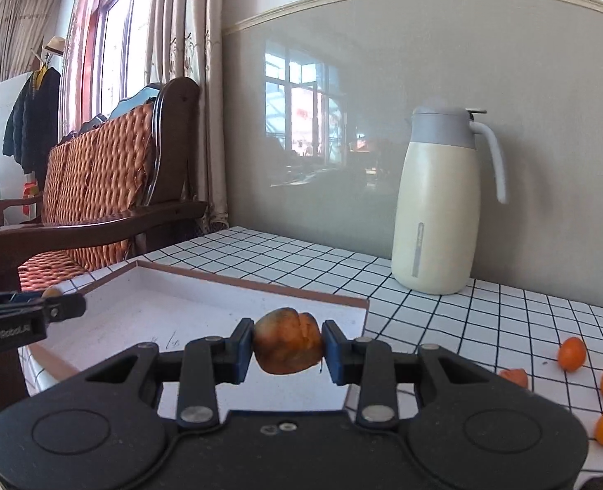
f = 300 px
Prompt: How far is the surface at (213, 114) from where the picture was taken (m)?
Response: 0.736

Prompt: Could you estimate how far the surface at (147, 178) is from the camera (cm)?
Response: 69.8

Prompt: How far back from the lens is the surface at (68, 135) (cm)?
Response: 136.3

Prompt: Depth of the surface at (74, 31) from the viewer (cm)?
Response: 128.7

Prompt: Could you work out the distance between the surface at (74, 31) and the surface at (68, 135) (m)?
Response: 0.848

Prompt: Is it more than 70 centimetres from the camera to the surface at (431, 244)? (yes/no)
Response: No.

